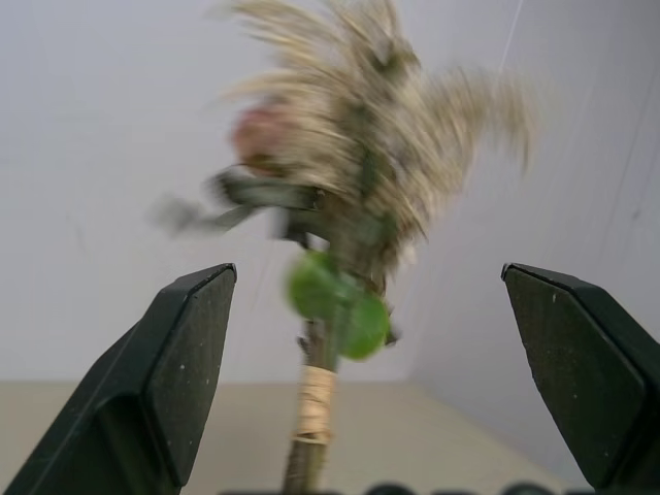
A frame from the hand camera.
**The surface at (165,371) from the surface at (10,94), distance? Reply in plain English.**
Straight-line distance, the surface at (165,371) to the surface at (10,94): 45.4 cm.

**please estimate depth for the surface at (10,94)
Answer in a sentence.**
In camera coordinates, the surface at (10,94) has a depth of 38.2 cm.

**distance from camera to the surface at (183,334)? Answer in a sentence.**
From the lens, the surface at (183,334) is about 7.0 cm away.

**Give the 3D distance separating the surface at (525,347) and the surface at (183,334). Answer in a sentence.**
The actual distance between the surface at (525,347) and the surface at (183,334) is close to 7.7 cm.

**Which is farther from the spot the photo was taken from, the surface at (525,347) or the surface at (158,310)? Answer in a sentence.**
As for the surface at (525,347) and the surface at (158,310), the farther away is the surface at (525,347).

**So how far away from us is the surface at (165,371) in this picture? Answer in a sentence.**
The picture puts the surface at (165,371) at a depth of 6.4 cm.

